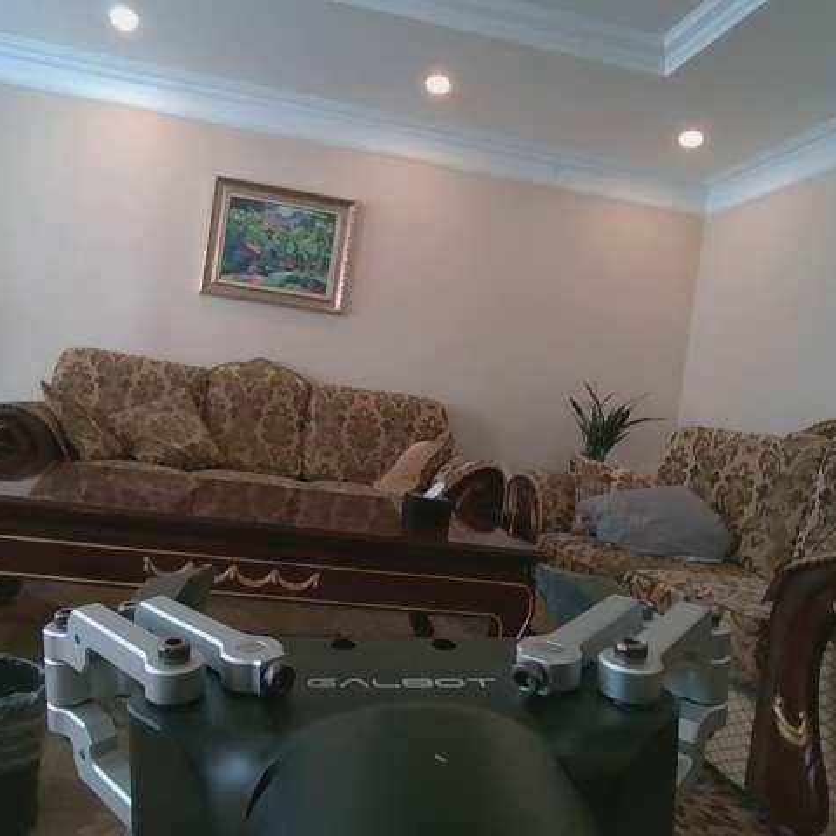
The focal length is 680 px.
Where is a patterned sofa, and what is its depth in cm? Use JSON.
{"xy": [232, 427], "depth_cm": 346.8}
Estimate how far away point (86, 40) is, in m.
3.45
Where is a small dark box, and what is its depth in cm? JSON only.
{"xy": [425, 512], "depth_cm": 201.7}
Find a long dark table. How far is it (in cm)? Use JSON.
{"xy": [215, 525], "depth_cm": 172.6}
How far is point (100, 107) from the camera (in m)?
3.61
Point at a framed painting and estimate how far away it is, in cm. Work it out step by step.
Position in the image: (277, 244)
Edges: (209, 234), (350, 257)
Size in the image = √((350 - 209)² + (257 - 234)²) = 143 px
True size ≈ 78.6 cm
Distance = focal length · true size / size in the image = 680 · 78.6 / 143 = 373.8 cm
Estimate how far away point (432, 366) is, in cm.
395.3
